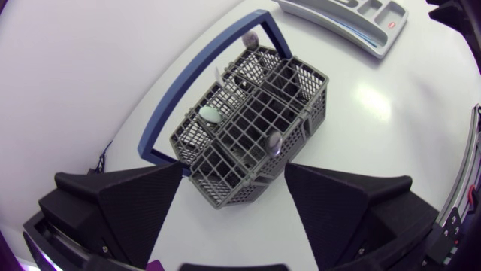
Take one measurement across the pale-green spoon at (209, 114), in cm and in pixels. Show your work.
True span ≈ 3.0 cm
Endpoints: (202, 107), (218, 123)
Span in the image = sqrt((218 - 202)^2 + (123 - 107)^2) = 23 px
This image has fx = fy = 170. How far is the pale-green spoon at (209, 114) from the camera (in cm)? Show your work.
Distance = focal length * true span / span in the image = 170 * 3.0 / 23 = 22.2 cm
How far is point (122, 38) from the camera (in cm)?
43.5
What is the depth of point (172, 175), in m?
0.090
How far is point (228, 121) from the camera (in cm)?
22.5
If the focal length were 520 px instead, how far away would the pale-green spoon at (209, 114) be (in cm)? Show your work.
Distance = focal length * true span / span in the image = 520 * 3.0 / 23 = 67.8 cm
